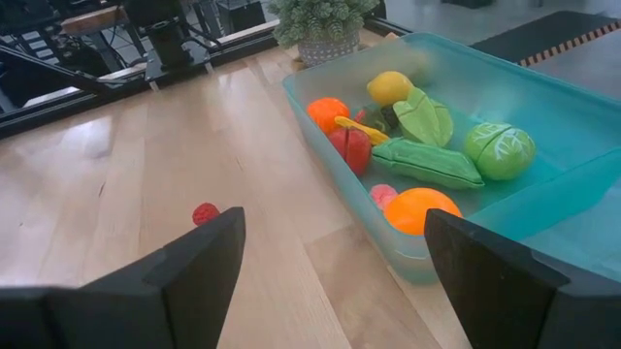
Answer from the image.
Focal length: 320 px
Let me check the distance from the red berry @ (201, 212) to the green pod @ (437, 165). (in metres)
0.212 m.
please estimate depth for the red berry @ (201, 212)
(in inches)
11.3 in.
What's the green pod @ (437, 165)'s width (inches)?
1.2 in.
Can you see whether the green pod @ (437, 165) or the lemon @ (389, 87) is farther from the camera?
The lemon.
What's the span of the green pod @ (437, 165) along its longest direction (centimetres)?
9.3 cm.
